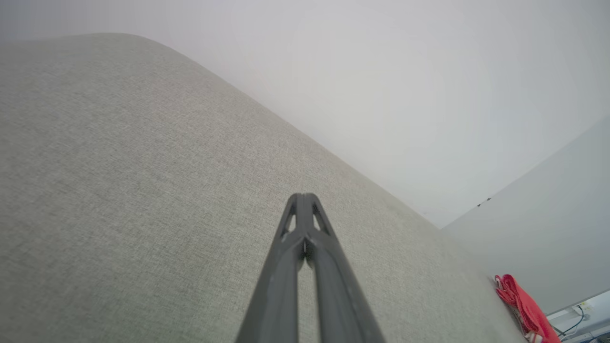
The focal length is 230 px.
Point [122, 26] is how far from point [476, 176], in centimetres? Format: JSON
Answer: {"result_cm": 108.4}
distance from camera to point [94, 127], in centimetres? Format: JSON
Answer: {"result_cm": 21.3}
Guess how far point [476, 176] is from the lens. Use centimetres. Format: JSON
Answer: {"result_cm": 73.7}
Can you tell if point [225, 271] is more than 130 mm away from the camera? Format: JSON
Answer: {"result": true}
